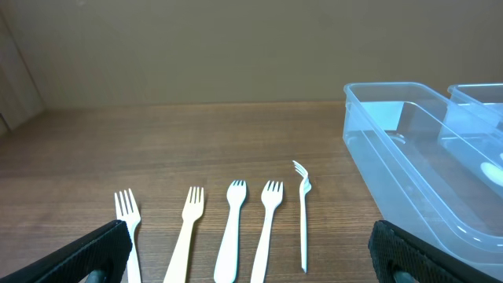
In the camera image, the thin white utensil at (225,267) is present on which side of the white fork at (134,218): right or left? Right
Making a two-panel strip of the thin white utensil at (225,267) and the white fork at (134,218) arranged as they are in the photo, which panel goes on the left, the white fork at (134,218) or the thin white utensil at (225,267)? The white fork
